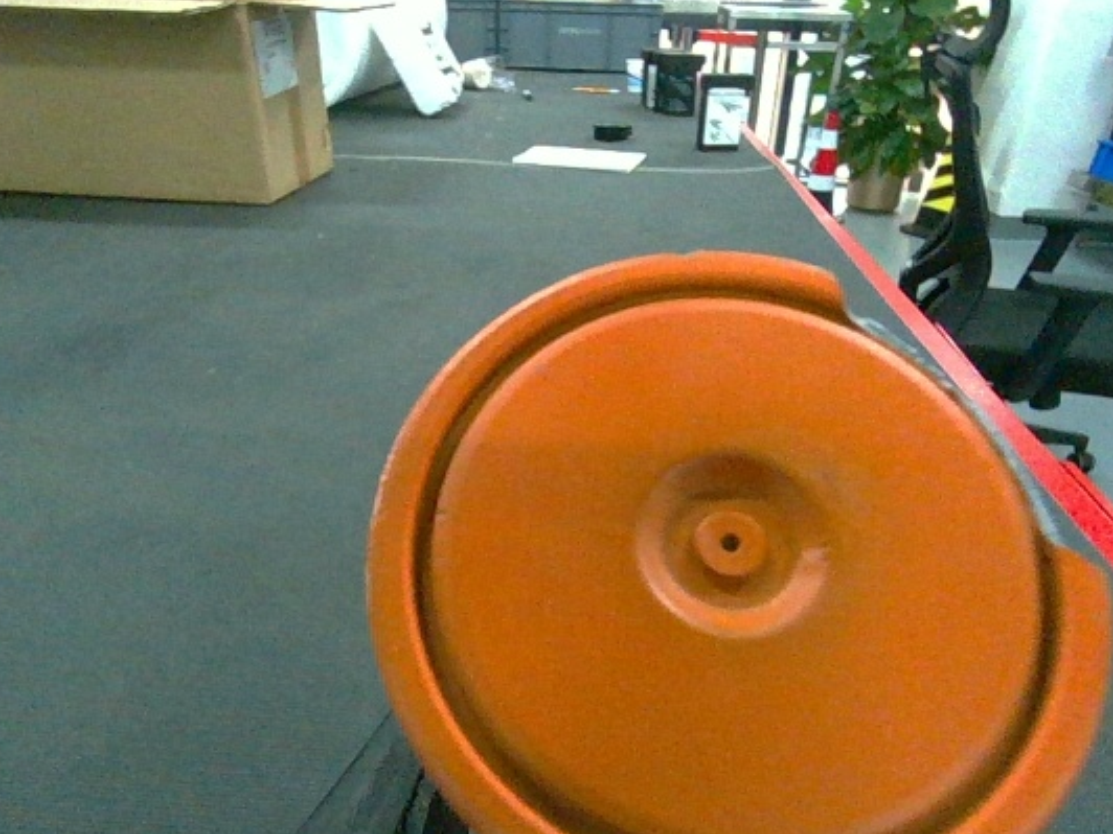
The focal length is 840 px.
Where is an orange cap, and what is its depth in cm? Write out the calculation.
Pixel: (741, 651)
Edge pixels: (468, 820), (970, 416)
Size in pixels = √((970 - 468)² + (820 - 416)²) = 644 px
Real size ≈ 5.1 cm
Depth = focal length · real size / size in pixels = 840 · 5.1 / 644 = 6.7 cm
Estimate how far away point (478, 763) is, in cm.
6.7
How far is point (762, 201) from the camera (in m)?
1.253
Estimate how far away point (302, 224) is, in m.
1.086
